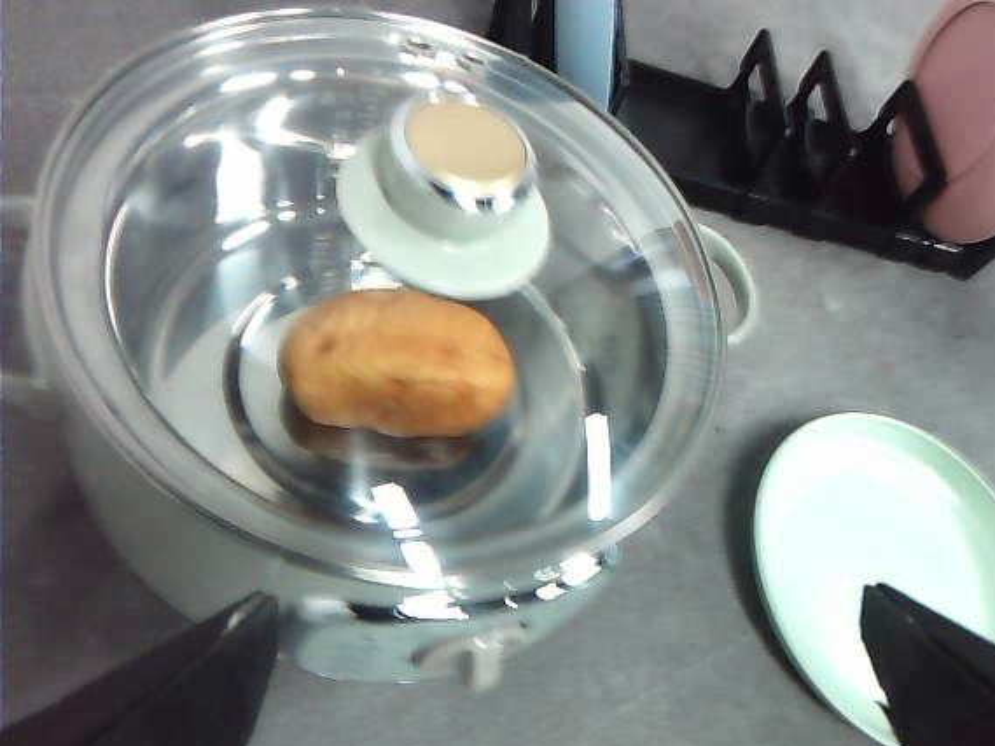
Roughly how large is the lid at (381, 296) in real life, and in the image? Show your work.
Actual size ≈ 23.8 cm
Edges: (75, 118), (680, 470)
Size in the image = √((680 - 75)² + (470 - 118)²) = 700 px
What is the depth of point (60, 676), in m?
0.310
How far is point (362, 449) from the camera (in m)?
0.355
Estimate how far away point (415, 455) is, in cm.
36.3
